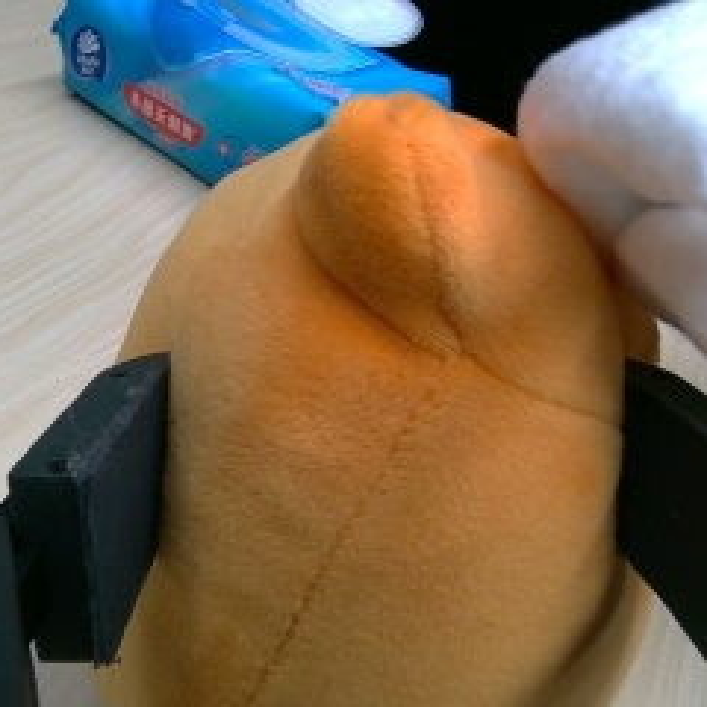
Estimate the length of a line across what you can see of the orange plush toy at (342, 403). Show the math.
True size ~ 5.7 cm
Endpoints: (173, 396), (620, 417)
Size in pixels = sqrt((620 - 173)**2 + (417 - 396)**2) = 447 px
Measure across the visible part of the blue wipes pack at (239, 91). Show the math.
True size ~ 20.8 cm
Endpoints: (72, 91), (449, 91)
Size in pixels = 449 - 72 = 377 px
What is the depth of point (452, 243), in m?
0.068
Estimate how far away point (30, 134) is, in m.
0.330
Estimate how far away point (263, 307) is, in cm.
7.7
